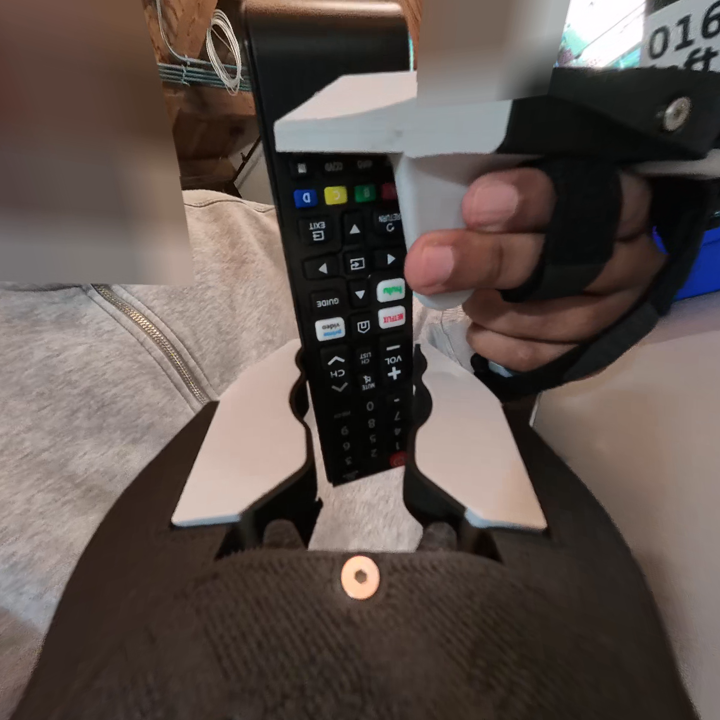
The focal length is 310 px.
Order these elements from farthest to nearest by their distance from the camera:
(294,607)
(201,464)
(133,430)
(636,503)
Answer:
(133,430) → (636,503) → (201,464) → (294,607)

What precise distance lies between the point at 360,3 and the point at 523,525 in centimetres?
13.2

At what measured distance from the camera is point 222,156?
4393 millimetres

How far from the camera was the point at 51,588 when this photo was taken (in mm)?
164

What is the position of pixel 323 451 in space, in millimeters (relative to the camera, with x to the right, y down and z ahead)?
(-16, 41, 138)

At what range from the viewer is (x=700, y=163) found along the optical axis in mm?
90

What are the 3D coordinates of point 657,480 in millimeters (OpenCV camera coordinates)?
(169, 69, 176)

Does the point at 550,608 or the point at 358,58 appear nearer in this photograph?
the point at 550,608

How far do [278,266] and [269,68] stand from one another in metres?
0.27

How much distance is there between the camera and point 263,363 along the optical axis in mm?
109

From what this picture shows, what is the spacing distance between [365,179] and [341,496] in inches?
9.57

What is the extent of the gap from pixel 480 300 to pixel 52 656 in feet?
0.46

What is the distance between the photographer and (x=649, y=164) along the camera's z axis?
0.09m

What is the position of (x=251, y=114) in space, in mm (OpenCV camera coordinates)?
(-1259, -2855, 3666)

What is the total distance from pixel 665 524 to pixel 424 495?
171mm

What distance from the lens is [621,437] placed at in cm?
21.2

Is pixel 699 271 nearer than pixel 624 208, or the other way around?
pixel 624 208

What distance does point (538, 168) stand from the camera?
8.3 centimetres

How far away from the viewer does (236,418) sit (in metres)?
0.09

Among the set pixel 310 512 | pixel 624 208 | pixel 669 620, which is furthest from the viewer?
pixel 310 512

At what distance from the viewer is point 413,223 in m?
0.09

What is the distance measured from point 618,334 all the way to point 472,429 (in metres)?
0.08

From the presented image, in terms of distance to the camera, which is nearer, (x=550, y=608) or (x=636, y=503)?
(x=550, y=608)
